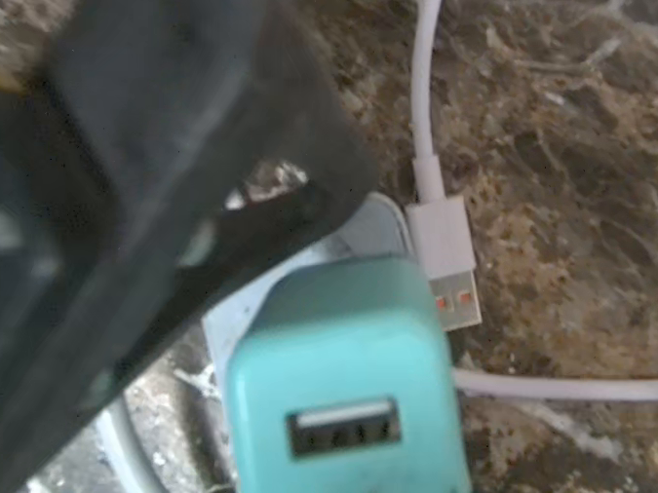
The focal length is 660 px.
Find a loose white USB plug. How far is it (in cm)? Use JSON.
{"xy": [444, 258], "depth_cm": 15.0}
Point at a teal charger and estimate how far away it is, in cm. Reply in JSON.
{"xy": [360, 488], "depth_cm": 7.0}
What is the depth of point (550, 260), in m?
0.157
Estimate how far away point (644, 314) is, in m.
0.155
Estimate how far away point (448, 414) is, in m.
0.071
